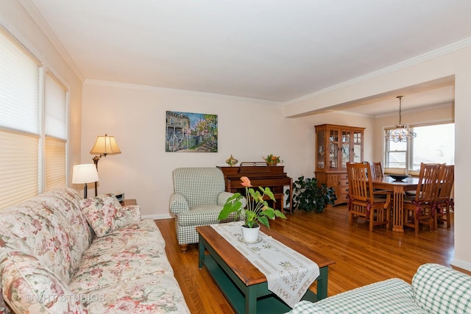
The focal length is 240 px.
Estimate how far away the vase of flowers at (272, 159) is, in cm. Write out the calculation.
Endpoints: (263, 160), (281, 160)
Real size ≈ 35.6 cm
Size in the image = 281 - 263 = 18 px
Depth = focal length * real size / size in the image = 240 * 35.6 / 18 = 474.7 cm
